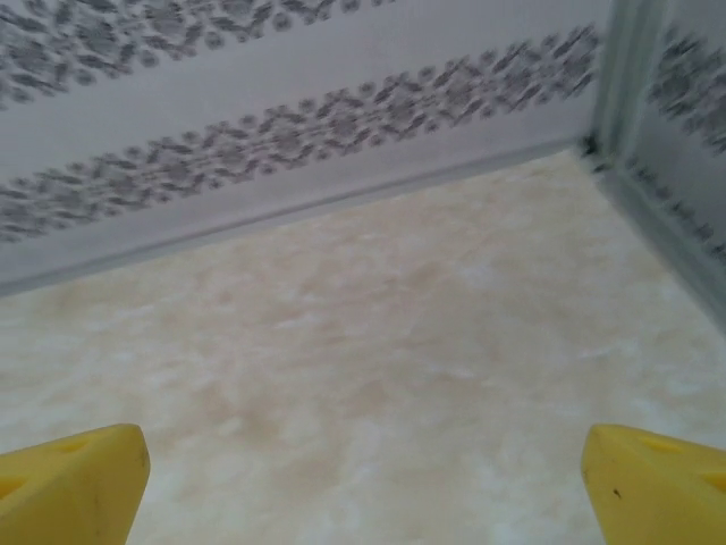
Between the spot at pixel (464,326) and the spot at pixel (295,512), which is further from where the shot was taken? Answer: The spot at pixel (464,326).
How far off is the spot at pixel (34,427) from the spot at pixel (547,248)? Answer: approx 44.8cm
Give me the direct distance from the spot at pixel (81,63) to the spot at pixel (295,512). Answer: Straight line: 38.5cm.
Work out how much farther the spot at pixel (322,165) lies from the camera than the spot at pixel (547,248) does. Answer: I'd say 8.0cm.
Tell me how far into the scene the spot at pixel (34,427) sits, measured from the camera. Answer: It's 35.5cm away.
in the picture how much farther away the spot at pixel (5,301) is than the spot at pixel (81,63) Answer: Approximately 9.7cm.
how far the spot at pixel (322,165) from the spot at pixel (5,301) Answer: I'd say 36.0cm.
